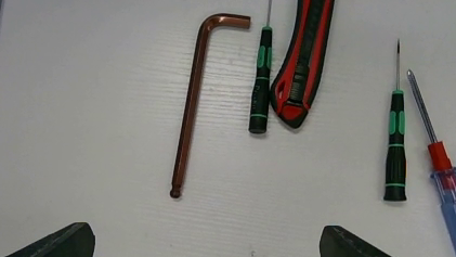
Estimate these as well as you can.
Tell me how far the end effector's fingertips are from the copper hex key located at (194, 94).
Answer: 26.3 centimeters
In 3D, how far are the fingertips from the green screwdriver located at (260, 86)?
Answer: 25.4 centimeters
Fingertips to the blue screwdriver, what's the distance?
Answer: 29.0 centimeters
